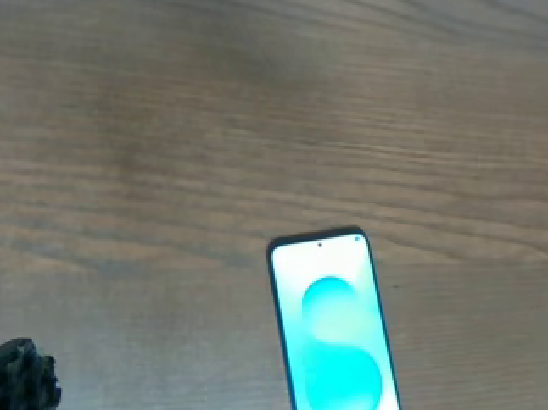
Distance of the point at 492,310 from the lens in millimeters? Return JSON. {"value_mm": 423}
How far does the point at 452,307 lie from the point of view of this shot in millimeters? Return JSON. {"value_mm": 415}
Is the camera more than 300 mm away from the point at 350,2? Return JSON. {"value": true}
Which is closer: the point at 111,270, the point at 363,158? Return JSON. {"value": "point at 111,270"}
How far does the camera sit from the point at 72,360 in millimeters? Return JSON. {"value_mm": 346}
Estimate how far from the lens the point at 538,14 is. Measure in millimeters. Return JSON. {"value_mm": 498}
